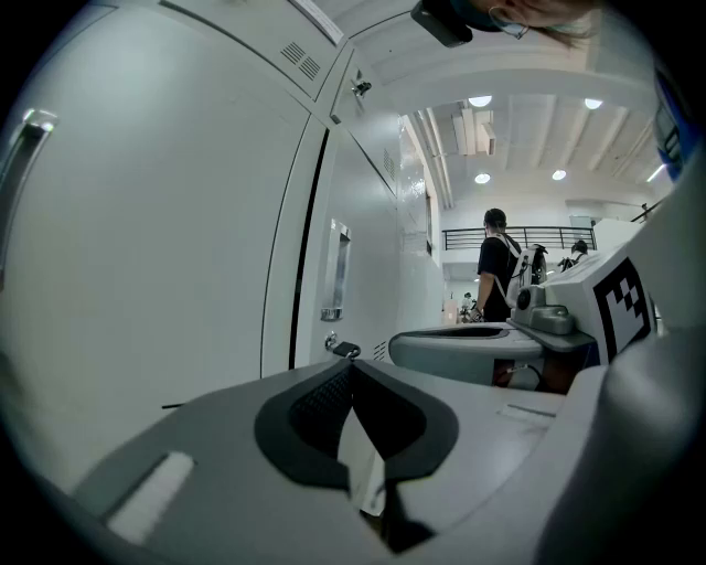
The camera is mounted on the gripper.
Depth estimate for the padlock at (344, 350), please. A rough figure will do.
From the look of it, the padlock at (344, 350) is 19 centimetres from the camera.
Could you check which is nearer to the camera, the spot at (341, 220) or the spot at (458, 376)?
Weighing the spot at (341, 220) against the spot at (458, 376) for camera distance, the nearer is the spot at (458, 376).
Need to know the nearer one: the spot at (247, 216) or the handle at (337, 270).
Comparing the spot at (247, 216) with the handle at (337, 270), the nearer to the camera is the spot at (247, 216).
Figure out whether the spot at (267, 215) or the spot at (346, 191) is nearer the camera.
Looking at the spot at (346, 191) and the spot at (267, 215), what sits nearer the lens is the spot at (267, 215).
